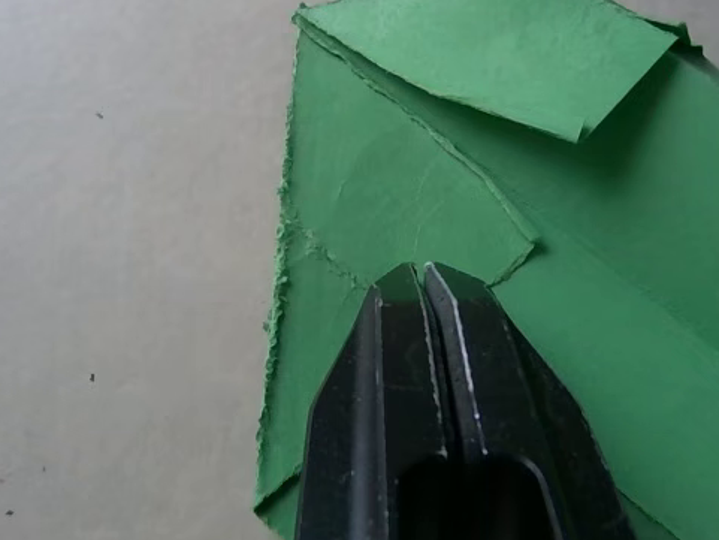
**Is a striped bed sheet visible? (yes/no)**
No.

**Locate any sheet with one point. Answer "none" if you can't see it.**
column 645, row 265

